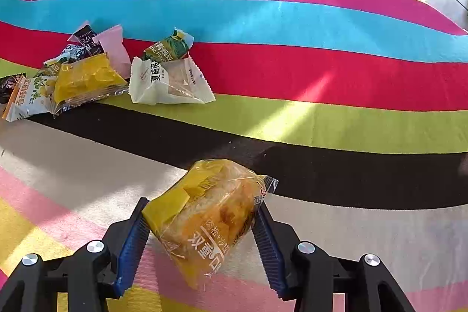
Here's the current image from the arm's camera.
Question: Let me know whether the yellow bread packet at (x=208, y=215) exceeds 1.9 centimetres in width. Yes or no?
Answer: Yes.

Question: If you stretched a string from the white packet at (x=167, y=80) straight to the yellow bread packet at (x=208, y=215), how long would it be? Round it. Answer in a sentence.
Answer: It comes to 13 centimetres.

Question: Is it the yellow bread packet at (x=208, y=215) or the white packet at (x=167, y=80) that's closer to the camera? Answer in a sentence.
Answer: The yellow bread packet is nearer.

